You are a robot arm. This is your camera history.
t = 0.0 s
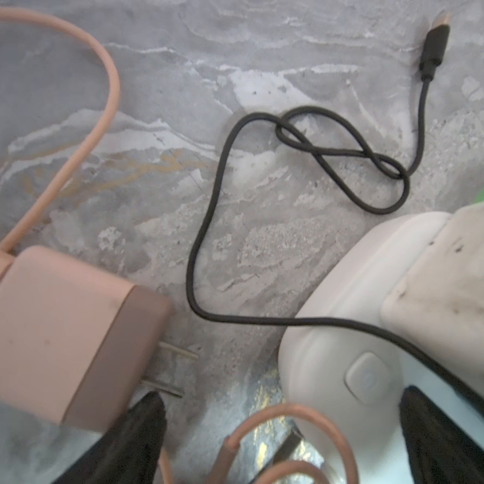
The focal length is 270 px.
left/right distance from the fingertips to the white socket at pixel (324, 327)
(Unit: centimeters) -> 1.5 cm right.
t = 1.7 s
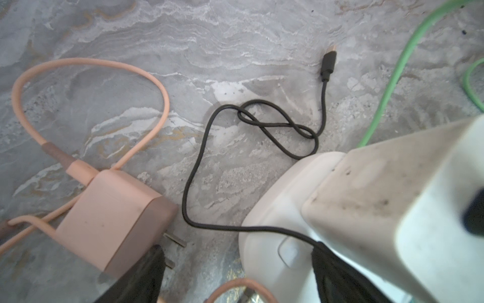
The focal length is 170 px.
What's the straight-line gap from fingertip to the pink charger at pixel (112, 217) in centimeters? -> 6.9 cm.
